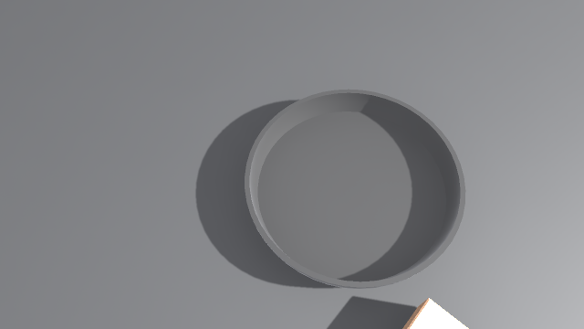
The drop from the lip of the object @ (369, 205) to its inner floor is 0.015 m.
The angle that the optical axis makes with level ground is 61°.
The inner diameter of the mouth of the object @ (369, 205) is 0.115 m.
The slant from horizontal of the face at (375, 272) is 0°.
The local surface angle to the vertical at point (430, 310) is 90°.
